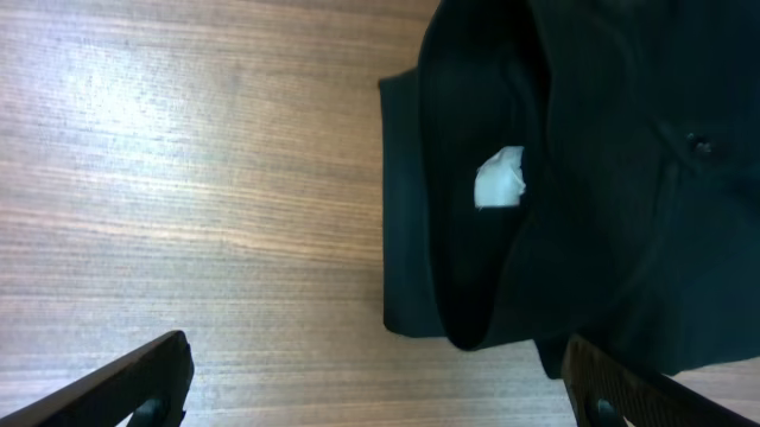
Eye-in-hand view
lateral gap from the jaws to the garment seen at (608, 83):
right by 13.8 centimetres
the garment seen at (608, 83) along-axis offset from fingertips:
17.2 centimetres
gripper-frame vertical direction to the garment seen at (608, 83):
up
